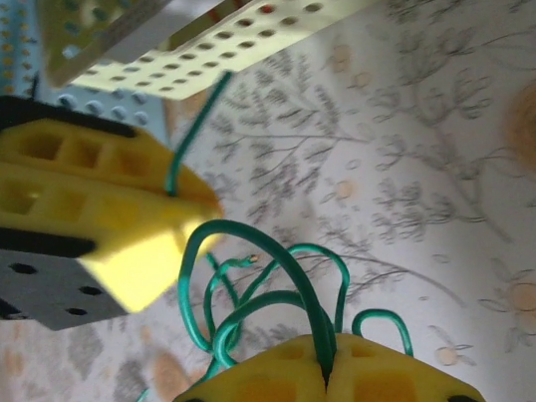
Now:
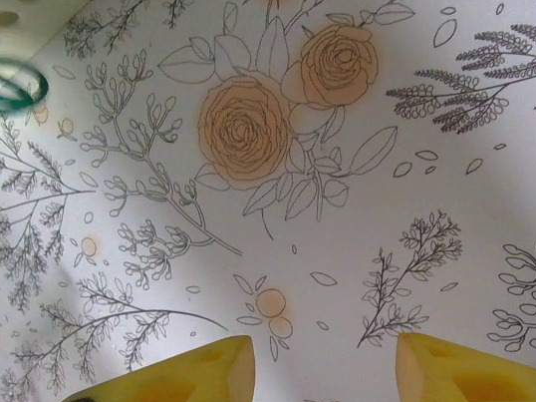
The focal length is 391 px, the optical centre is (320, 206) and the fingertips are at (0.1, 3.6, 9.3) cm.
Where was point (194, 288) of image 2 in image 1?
[442, 258]
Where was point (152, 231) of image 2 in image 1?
[417, 194]
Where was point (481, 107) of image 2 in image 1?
out of view
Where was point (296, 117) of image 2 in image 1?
out of view
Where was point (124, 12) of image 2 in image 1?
out of view
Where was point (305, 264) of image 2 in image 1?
out of view
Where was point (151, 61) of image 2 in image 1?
[477, 39]
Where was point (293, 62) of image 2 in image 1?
out of view
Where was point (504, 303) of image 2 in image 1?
out of view
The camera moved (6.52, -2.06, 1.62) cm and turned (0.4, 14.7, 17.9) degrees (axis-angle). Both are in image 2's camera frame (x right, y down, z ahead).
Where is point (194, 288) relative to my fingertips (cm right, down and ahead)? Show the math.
In image 1: (442, 258)
Lens distortion: small
Without the rotation = (442, 258) rotated by (-0.4, -14.7, -17.9) degrees = (349, 235)
Disparity in x = 349 - 194 = 155 px
Pixels from centre = 349 - 320 = 29 px
Depth = (focal length * move right - pixels from centre * move ahead) / disparity = (391 * 6.52 - 29 * 1.62) / 155 = (2549.32 - 46.98) / 155 = 2502.34 / 155 = 16.1 cm
Right of the camera = (x - centre x) * depth / focal length = (194 - 320) * 16.1 / 391 = -5.2 cm
Down from the camera = (y - centre y) * depth / focal length = (288 - 206) * 16.1 / 391 = 3.4 cm
Offset = (right, down, depth) - fingertips = (-5.2, 3.4, 16.1) - (0.1, 3.6, 9.3) = (-5.3, -0.2, 6.8) cm
Between the fingers? no
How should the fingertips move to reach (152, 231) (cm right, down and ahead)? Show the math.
In image 1: (417, 194)
Lens distortion: small
Without the rotation = (417, 194) rotated by (-0.4, -14.7, -17.9) degrees = (309, 184)
Disparity in x = 309 - 152 = 157 px
Pixels from centre = 309 - 320 = -11 px
Depth = (focal length * move right - pixels from centre * move ahead) / disparity = (391 * 6.52 - (-11) * 1.62) / 157 = (2549.32 - (-17.82)) / 157 = 2567.14 / 157 = 16.4 cm
Right of the camera = (x - centre x) * depth / focal length = (152 - 320) * 16.4 / 391 = -7.0 cm
Down from the camera = (y - centre y) * depth / focal length = (231 - 206) * 16.4 / 391 = 1.0 cm
Offset = (right, down, depth) - fingertips = (-7.0, 1.0, 16.4) - (0.1, 3.6, 9.3) = (-7.1, -2.6, 7.1) cm
Between the fingers? no
